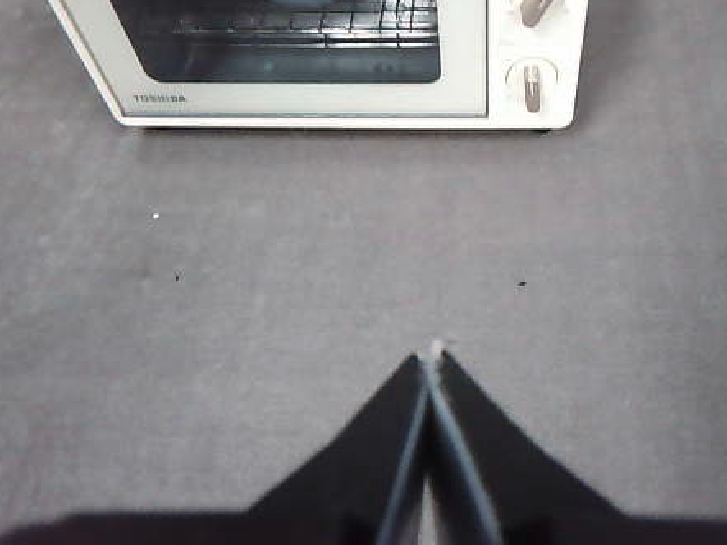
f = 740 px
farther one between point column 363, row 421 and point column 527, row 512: Point column 363, row 421.
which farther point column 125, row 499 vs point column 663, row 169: Point column 663, row 169.
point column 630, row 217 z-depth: 53cm.
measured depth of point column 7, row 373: 52cm.
